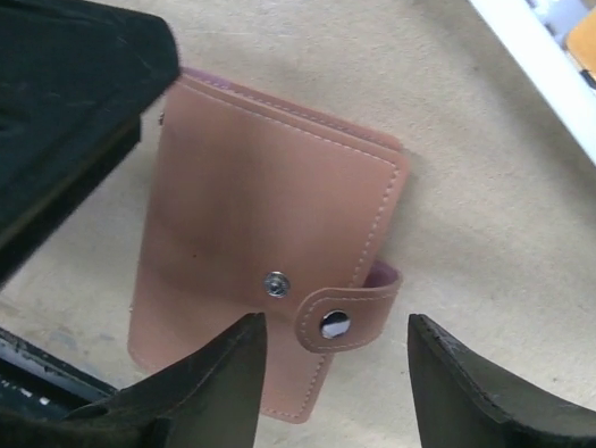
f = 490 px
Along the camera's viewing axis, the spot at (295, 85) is 6.2in out.
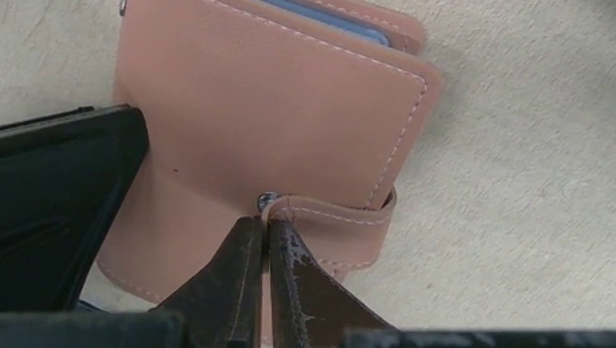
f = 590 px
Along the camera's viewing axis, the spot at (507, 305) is 7.2in out.
